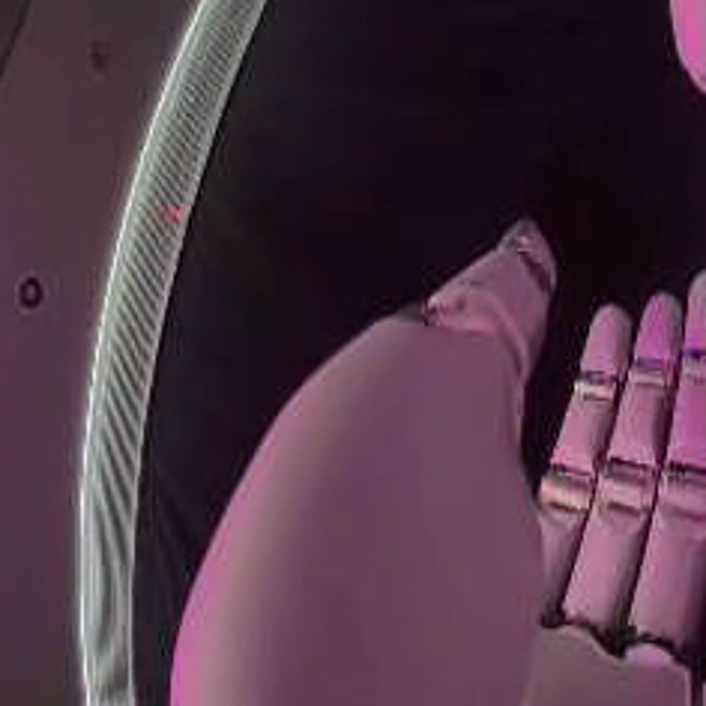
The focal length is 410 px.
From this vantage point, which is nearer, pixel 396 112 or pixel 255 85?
pixel 396 112

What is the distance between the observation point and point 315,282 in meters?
0.838

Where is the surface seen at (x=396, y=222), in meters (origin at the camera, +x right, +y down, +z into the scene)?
(0.072, -0.186, 0.717)

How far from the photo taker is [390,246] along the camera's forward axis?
2.352ft

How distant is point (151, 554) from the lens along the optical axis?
1.259 metres

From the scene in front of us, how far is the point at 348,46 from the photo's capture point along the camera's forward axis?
95.6cm

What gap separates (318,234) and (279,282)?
13.1 centimetres

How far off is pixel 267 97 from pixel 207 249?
40.2 centimetres

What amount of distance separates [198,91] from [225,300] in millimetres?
718

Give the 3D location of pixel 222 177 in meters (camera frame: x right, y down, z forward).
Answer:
(-0.425, -0.434, 1.250)

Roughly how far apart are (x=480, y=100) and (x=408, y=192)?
18.9cm

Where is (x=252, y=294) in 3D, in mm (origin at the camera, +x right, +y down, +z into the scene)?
(-245, -112, 993)

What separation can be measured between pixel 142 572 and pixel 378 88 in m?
1.401

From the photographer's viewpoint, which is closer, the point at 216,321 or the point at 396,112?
the point at 396,112

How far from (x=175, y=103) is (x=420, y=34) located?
950mm

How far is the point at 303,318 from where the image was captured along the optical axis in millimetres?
844

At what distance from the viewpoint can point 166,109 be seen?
4.327ft

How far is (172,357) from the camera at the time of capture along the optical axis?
127.2cm

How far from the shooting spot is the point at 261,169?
1086 millimetres

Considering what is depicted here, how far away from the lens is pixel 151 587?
125.1cm
